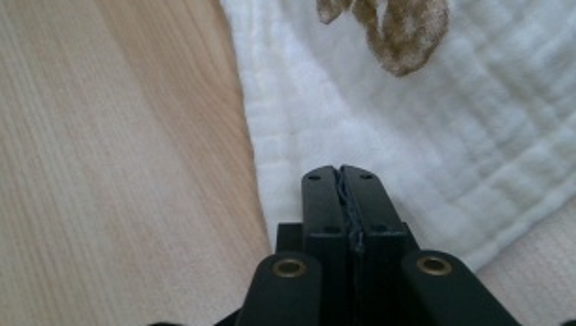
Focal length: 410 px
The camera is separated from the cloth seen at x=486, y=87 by 117 mm.
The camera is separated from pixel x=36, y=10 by 162 mm.
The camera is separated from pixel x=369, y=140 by 105 mm.
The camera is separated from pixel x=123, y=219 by 123 mm.
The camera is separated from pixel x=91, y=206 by 126 mm.
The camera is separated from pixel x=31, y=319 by 115 mm.
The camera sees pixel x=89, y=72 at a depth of 146 mm.
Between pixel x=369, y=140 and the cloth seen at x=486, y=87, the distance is 42 mm.
